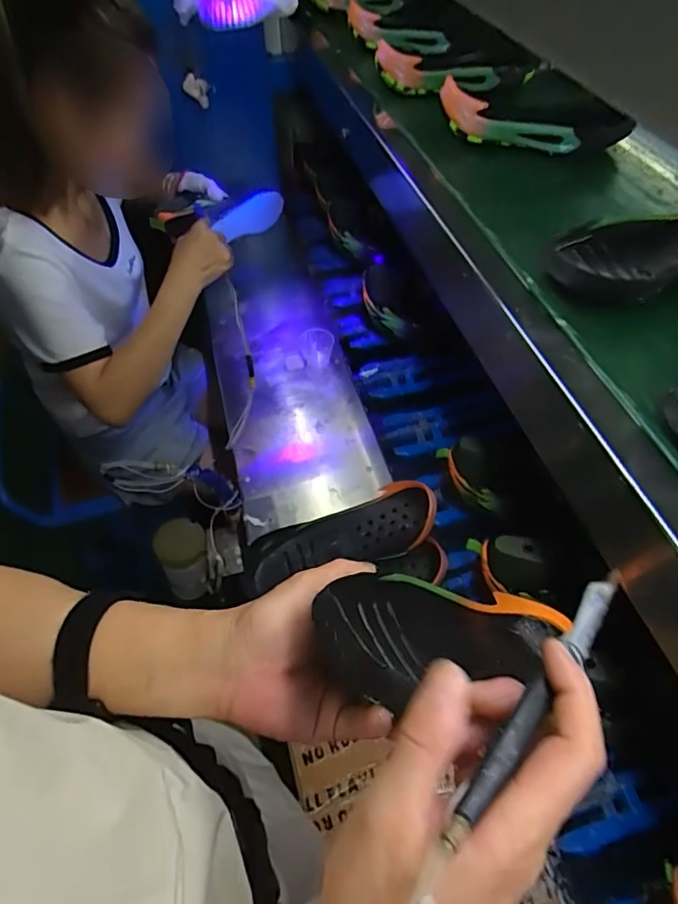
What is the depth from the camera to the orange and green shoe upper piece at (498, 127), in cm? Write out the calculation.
Edge pixels: (438, 94), (576, 150)
Real span parallel to the image plane ≈ 17.4 cm
Apparent span = √((576 − 438)² + (150 − 94)²) = 149 px
Focal length ≈ 520 px
Distance from the camera = focal length × real span / apparent span = 520 × 17.4 / 149 = 60.7 cm
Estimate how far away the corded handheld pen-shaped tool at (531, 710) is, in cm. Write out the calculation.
Edge pixels: (618, 572), (451, 849)
Real span parallel to the image plane ≈ 14.7 cm
Apparent span = √((618 − 451)² + (849 − 572)²) = 323 px
Distance from the camera = focal length × real span / apparent span = 520 × 14.7 / 323 = 23.7 cm
